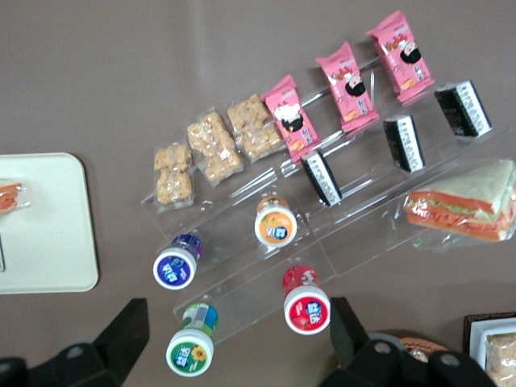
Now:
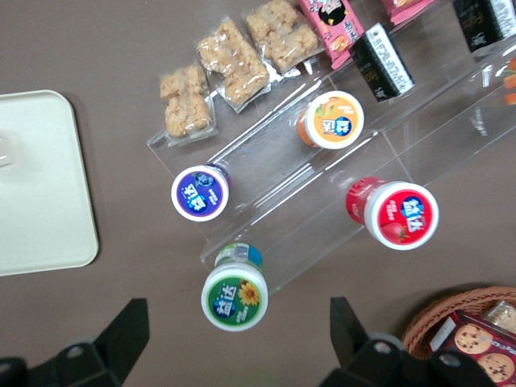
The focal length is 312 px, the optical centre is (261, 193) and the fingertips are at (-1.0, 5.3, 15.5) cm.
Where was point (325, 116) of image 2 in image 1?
[268, 225]
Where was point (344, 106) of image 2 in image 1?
[283, 218]
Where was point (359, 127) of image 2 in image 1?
[293, 234]
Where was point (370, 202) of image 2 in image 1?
[287, 299]
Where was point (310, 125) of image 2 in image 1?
[257, 230]
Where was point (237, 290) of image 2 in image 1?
[191, 351]
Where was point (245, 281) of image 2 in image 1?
[197, 345]
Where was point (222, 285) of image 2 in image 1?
[180, 347]
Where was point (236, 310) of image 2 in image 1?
[189, 363]
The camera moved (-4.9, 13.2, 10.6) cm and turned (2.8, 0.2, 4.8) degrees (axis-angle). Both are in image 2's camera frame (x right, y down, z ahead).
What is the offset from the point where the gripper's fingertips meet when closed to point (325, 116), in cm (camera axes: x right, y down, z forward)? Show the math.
In image 1: (268, 225)
Lens distortion: small
Corrected for the turn = (268, 225) rotated by (-2.8, -0.2, -4.8) degrees = (270, 240)
Shift in y = 240 - 116 = 124 px
Pixels from centre = 240 - 193 = 47 px
Depth = (focal length * move down - pixels from centre * move ahead) / shift = (312 * 13.2 - 47 * 10.6) / 124 = (4118.4 - 498.2) / 124 = 3620.2 / 124 = 29.2 cm
Right of the camera = (x - centre x) * depth / focal length = (325 - 261) * 29.2 / 312 = 6.0 cm
Down from the camera = (y - centre y) * depth / focal length = (116 - 193) * 29.2 / 312 = -7.2 cm
Offset = (right, down, depth) - fingertips = (6.0, -7.2, 29.2) - (-1.0, 5.3, 15.5) = (7.0, -12.5, 13.7) cm
Between the fingers? no
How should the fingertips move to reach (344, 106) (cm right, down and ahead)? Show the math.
In image 1: (283, 218)
Lens distortion: small
Corrected for the turn = (283, 218) rotated by (-2.8, -0.2, -4.8) degrees = (285, 231)
Shift in y = 231 - 106 = 125 px
Pixels from centre = 231 - 193 = 38 px
Depth = (focal length * move down - pixels from centre * move ahead) / shift = (312 * 13.2 - 38 * 10.6) / 125 = (4118.4 - 402.8) / 125 = 3715.6 / 125 = 29.7 cm
Right of the camera ≈ 8.0 cm
Down from the camera ≈ -8.5 cm
Offset = (right, down, depth) - fingertips = (8.0, -8.5, 29.7) - (-1.0, 5.3, 15.5) = (9.0, -13.8, 14.2) cm
Between the fingers? no
